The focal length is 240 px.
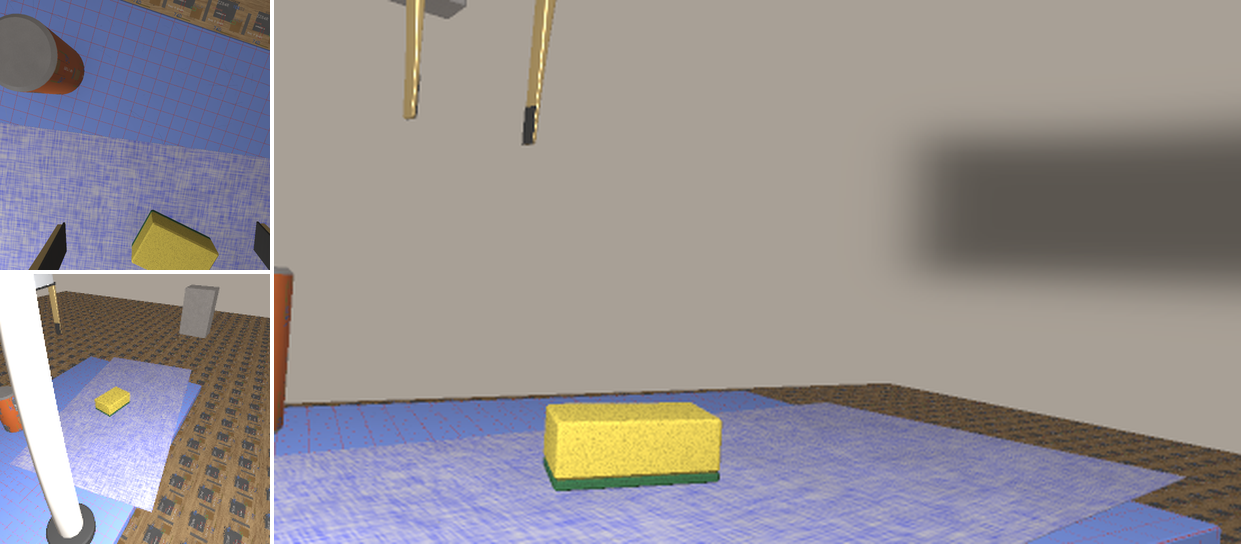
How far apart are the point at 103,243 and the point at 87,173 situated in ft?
0.372

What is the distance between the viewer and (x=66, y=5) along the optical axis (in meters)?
0.315

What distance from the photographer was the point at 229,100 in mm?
333

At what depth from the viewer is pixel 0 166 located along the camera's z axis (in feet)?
1.135

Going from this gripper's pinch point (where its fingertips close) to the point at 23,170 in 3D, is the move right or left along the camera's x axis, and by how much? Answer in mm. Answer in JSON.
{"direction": "left", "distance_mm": 174}

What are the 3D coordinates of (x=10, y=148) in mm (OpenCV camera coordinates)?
(-178, 20, 342)

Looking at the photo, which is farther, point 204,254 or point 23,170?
point 23,170

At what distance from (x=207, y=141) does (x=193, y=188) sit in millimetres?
73

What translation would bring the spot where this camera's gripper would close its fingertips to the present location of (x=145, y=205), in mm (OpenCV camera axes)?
(3, 56, 241)

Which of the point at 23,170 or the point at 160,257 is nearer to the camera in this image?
the point at 160,257

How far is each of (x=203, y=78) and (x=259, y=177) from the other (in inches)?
6.59

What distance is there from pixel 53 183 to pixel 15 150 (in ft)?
0.234

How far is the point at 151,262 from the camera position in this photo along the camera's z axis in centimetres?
32.5

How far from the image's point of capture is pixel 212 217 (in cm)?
35.8

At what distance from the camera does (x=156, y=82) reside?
1.080 feet

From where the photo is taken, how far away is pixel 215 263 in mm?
369

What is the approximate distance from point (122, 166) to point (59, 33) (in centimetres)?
20.0

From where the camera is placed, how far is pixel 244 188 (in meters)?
0.351

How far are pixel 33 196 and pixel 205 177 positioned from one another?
0.255m

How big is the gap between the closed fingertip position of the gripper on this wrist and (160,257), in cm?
24.2

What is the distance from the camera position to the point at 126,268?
0.370m

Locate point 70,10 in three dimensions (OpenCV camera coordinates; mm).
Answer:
(-85, -164, 315)

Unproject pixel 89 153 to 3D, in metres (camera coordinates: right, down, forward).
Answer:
(-0.065, 0.027, 0.343)
